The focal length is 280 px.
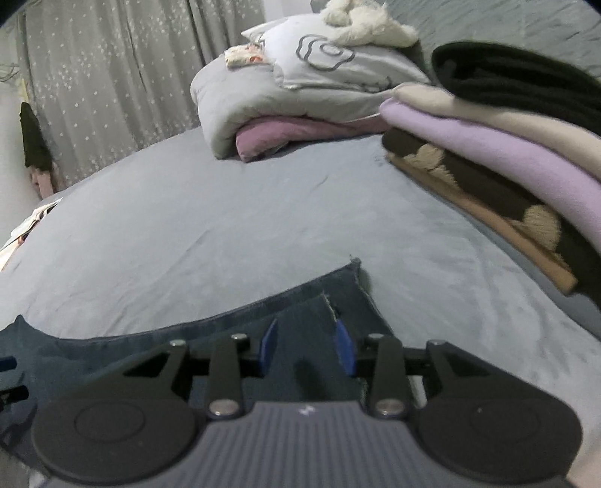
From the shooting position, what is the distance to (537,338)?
153 millimetres

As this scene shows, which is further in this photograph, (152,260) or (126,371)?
(152,260)

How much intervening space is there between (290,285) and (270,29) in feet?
2.636

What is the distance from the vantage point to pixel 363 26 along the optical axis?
1.669 ft

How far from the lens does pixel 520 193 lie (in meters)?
0.201

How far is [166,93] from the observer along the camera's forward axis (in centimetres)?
191.3

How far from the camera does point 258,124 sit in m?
0.562

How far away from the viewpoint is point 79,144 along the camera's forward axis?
180.7 cm

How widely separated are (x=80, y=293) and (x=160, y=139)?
90.99 inches

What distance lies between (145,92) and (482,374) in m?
2.721

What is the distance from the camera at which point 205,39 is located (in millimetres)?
1728

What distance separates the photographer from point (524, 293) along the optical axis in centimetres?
18.6

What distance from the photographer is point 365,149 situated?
0.502m

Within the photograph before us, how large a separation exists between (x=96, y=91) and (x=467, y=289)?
9.536ft

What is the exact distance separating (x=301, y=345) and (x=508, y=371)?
0.489 ft

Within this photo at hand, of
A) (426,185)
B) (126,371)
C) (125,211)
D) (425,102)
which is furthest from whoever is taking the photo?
(125,211)

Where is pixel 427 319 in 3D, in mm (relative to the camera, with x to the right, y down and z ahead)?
(93, 47, 196)

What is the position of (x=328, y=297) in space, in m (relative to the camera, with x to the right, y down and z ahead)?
(0.016, 0.030, 0.207)

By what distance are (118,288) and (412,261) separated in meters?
0.364

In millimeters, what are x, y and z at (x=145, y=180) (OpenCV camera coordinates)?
(-484, -234, 716)

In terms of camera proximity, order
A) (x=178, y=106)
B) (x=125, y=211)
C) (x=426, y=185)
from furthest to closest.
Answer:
(x=178, y=106)
(x=125, y=211)
(x=426, y=185)

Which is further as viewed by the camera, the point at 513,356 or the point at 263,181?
the point at 263,181

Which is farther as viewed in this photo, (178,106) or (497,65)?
(178,106)
